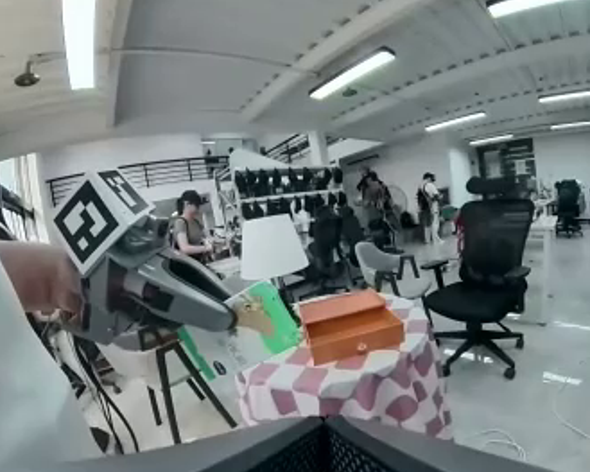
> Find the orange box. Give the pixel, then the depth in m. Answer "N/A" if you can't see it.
<350, 323>, 0.7m
